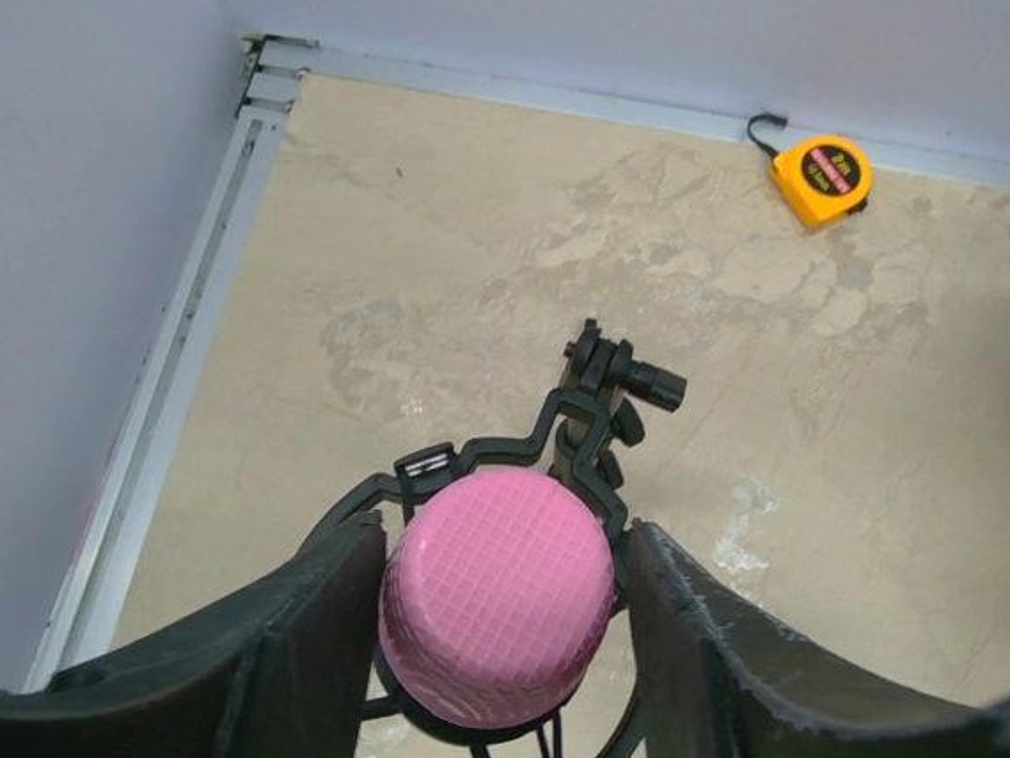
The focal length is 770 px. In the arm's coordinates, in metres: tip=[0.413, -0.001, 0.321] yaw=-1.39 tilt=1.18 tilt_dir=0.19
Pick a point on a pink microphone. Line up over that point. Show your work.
Pink microphone: at (496, 597)
Where the gripper would land: (506, 532)
Offset right in the picture ~ 0.000 m
Offset up in the picture ~ -0.014 m
Picture right, in the arm's axes = (cos(yaw), sin(yaw)) = (cos(-1.39), sin(-1.39)) = (0.180, -0.984)
Picture up, in the arm's axes = (-sin(yaw), cos(yaw)) = (0.984, 0.180)
Move = offset right * picture right + offset up * picture up = 0.000 * (0.180, -0.984) + (-0.014) * (0.984, 0.180) = (-0.014, -0.003) m
Target = tip + move = (0.413, -0.001) + (-0.014, -0.003) = (0.399, -0.004) m
Length of the move = sqrt((-0.014)**2 + (-0.003)**2) = 0.014 m
Already lined up (within 0.02 m)? 0.014 < 0.02, so yes
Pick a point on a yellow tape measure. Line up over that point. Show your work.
Yellow tape measure: at (820, 171)
Where the gripper would land: (506, 532)
Offset right in the picture ~ 0.187 m
Offset up in the picture ~ 0.290 m
Picture right, in the arm's axes = (cos(yaw), sin(yaw)) = (cos(-1.39), sin(-1.39)) = (0.180, -0.984)
Picture up, in the arm's axes = (-sin(yaw), cos(yaw)) = (0.984, 0.180)
Move = offset right * picture right + offset up * picture up = 0.187 * (0.180, -0.984) + 0.290 * (0.984, 0.180) = (0.319, -0.132) m
Target = tip + move = (0.413, -0.001) + (0.319, -0.132) = (0.732, -0.133) m
Length of the move = sqrt(0.319**2 + (-0.132)**2) = 0.345 m
Already lined up (within 0.02 m)? 0.345 >= 0.02, so no
